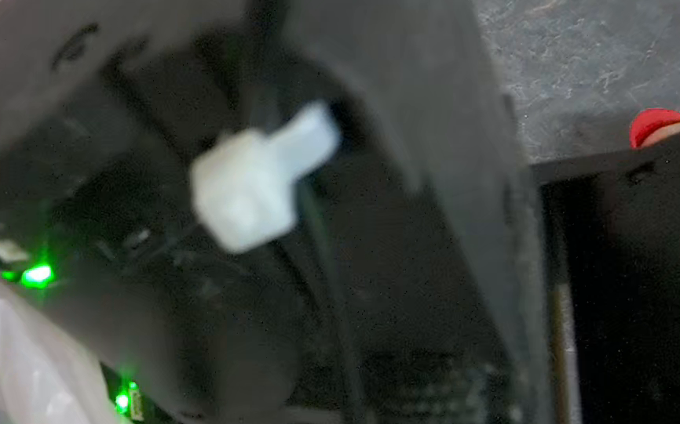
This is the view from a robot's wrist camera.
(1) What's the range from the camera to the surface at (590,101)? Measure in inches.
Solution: 22 inches
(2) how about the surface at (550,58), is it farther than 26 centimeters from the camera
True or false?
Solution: true
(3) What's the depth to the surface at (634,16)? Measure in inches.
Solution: 27 inches
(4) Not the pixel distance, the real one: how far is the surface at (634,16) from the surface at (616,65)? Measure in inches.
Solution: 4 inches
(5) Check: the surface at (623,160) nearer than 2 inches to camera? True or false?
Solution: false
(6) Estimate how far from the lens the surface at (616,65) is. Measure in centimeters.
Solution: 61 centimeters
